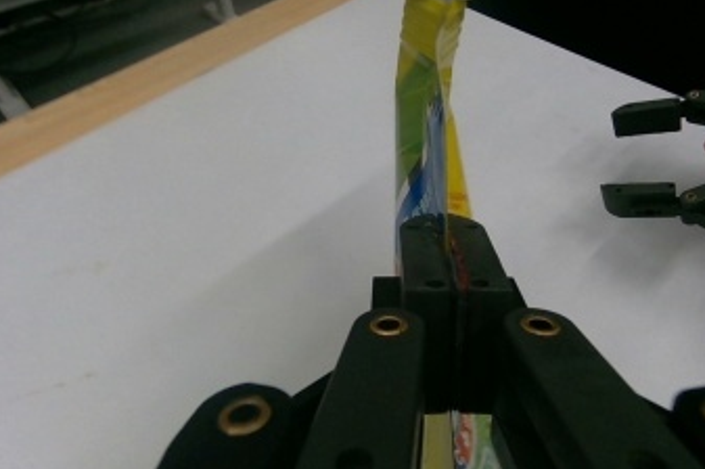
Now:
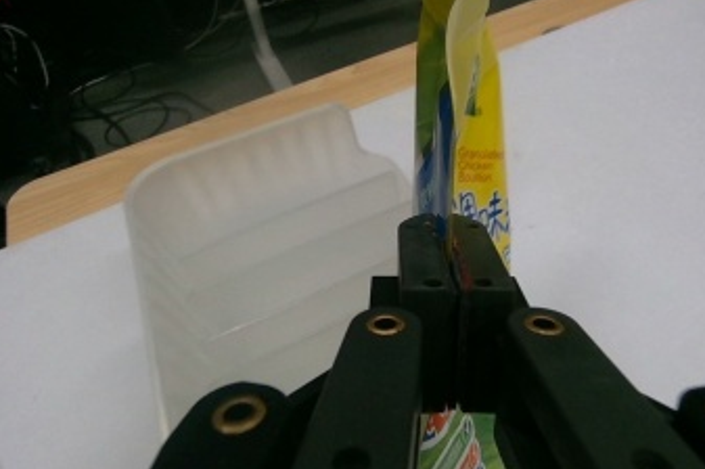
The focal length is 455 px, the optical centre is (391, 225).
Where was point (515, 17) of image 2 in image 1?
[166, 61]
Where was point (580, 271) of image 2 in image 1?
[142, 427]
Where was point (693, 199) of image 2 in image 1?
[301, 285]
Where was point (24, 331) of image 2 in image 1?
out of view
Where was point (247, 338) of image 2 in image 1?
out of view
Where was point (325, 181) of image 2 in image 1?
out of view
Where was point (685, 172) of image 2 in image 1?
[299, 249]
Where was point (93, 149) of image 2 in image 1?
out of view
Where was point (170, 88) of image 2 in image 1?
out of view
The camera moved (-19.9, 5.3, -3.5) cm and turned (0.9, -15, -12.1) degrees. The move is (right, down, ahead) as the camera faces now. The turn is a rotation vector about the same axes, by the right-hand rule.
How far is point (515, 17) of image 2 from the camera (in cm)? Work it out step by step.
Match in image 1: (166, 61)
Lens distortion: small
Without the rotation = (166, 61) rotated by (-0.9, 15, 12.1) degrees = (334, 53)
Parallax in x = 334 − 515 = -181 px
Pixels from centre = 334 − 391 = -57 px
Depth = (focal length × move right − pixels from centre × move ahead) ÷ parallax = (455 × (-19.9) − (-57) × (-3.5)) ÷ (-181) = (-9054.5 − 199.5) ÷ (-181) = -9254 ÷ (-181) = 51.1 cm
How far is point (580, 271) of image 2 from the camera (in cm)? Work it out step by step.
Match in image 1: (142, 427)
Lens distortion: small
Without the rotation = (142, 427) rotated by (-0.9, 15, 12.1) degrees = (246, 374)
Parallax in x = 246 − 580 = -334 px
Pixels from centre = 246 − 391 = -145 px
Depth = (focal length × move right − pixels from centre × move ahead) ÷ parallax = (455 × (-19.9) − (-145) × (-3.5)) ÷ (-334) = (-9054.5 − 507.5) ÷ (-334) = -9562 ÷ (-334) = 28.6 cm
